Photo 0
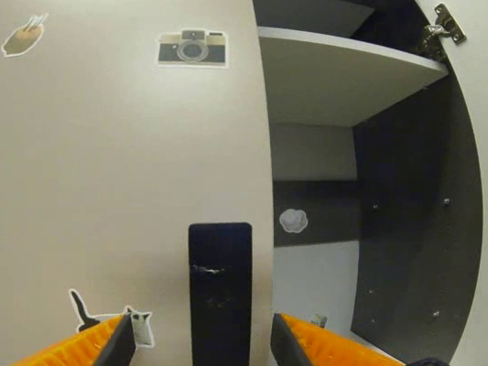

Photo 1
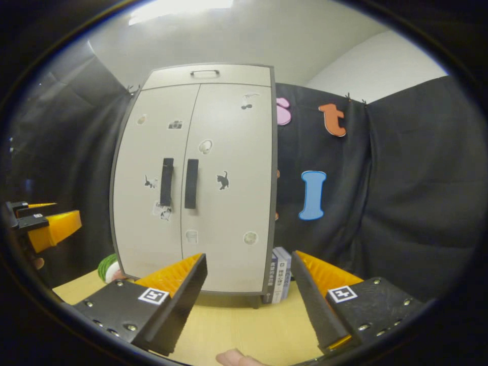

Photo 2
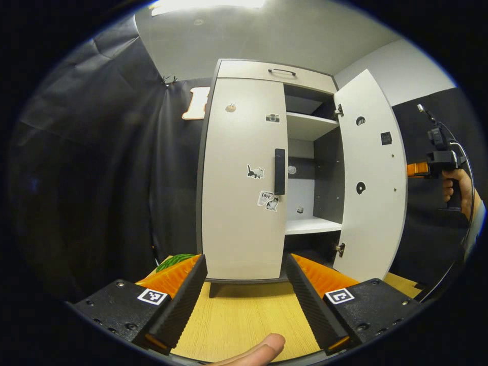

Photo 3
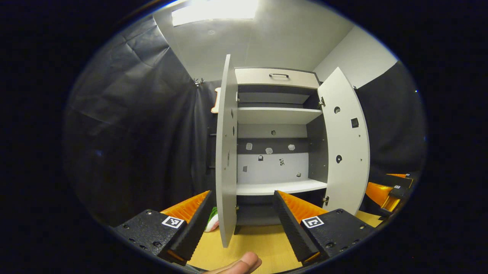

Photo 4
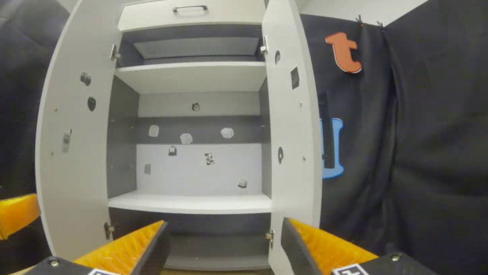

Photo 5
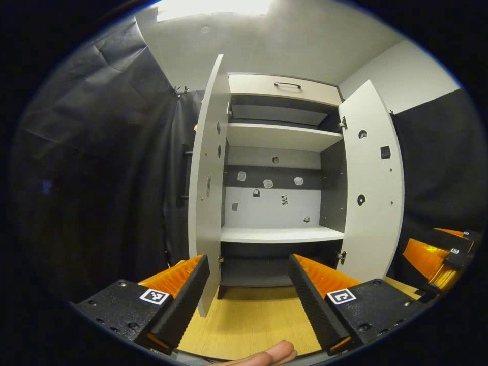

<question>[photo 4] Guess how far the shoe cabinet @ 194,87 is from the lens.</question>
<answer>That's 80 cm.</answer>
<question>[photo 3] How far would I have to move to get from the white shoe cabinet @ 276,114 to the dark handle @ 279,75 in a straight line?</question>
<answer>roughly 25 cm</answer>
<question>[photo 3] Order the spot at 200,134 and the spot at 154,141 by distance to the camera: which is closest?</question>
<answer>The spot at 154,141 is nearer the lens.</answer>
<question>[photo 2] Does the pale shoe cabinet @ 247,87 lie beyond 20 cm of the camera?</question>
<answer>Yes</answer>
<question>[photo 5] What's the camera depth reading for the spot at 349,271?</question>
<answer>Estimated at 40 cm.</answer>
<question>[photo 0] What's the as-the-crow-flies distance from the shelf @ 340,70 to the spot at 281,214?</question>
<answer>Straight line: 28 cm.</answer>
